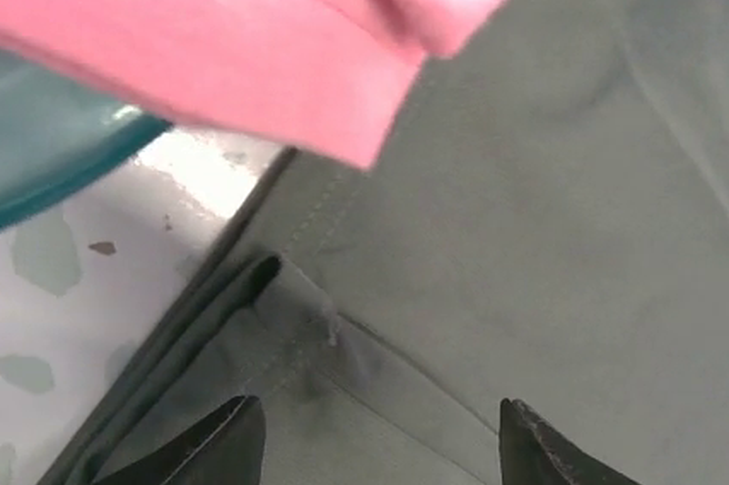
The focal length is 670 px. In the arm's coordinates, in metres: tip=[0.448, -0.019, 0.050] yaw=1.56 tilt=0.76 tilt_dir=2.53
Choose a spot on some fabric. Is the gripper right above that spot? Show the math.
Fabric: at (277, 12)
Going straight down, the gripper lands at: (322, 366)
Gap right in the image ≈ -0.038 m
Gap up in the image ≈ 0.071 m
Image right, in the arm's axes = (cos(yaw), sin(yaw)) = (cos(1.56), sin(1.56)) = (0.011, 1.000)
Image up, in the arm's axes = (-sin(yaw), cos(yaw)) = (-1.000, 0.011)
Move = gap right × image right + gap up × image up = -0.038 × (0.011, 1.000) + 0.071 × (-1.000, 0.011) = (-0.071, -0.037) m
New position = tip + move = (0.448, -0.019) + (-0.071, -0.037) = (0.377, -0.056) m
Length of the move = √((-0.071)² + (-0.037)²) = 0.080 m
Lined up (within 0.02 m)? 0.080 ≥ 0.02, so no
